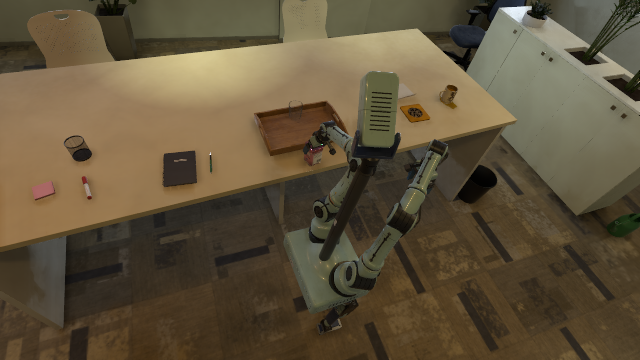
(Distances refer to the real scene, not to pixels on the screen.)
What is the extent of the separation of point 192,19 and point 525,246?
4.206 metres

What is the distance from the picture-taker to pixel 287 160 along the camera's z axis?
1.774 metres

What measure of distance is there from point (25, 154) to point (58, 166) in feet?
0.611

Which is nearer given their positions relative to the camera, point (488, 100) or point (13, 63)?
point (488, 100)

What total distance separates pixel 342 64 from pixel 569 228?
8.065 feet

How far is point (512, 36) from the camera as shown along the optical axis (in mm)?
3266

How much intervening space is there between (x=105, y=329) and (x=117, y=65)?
5.375ft

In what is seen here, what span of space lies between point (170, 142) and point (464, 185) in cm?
235.6

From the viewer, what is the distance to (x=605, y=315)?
2.481m

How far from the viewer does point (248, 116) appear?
6.414ft

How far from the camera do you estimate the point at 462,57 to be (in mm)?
4650

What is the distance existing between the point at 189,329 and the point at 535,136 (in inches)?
133.63

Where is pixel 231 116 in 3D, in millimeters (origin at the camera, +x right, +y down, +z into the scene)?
(-512, -367, 1939)

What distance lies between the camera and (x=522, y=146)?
3.391 m

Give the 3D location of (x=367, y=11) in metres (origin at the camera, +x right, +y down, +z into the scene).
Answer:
(0.618, -2.192, 4.363)

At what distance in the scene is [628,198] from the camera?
3279 mm

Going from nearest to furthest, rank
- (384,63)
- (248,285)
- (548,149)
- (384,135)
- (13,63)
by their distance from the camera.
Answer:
(384,135) < (248,285) < (384,63) < (548,149) < (13,63)

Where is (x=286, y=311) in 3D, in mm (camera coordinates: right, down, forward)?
(-224, 878, 2241)

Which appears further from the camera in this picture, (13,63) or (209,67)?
(13,63)

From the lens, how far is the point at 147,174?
1616 millimetres

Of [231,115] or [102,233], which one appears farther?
[102,233]

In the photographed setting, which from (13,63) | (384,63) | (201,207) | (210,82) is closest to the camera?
(210,82)

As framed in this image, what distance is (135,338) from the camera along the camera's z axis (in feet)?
6.694
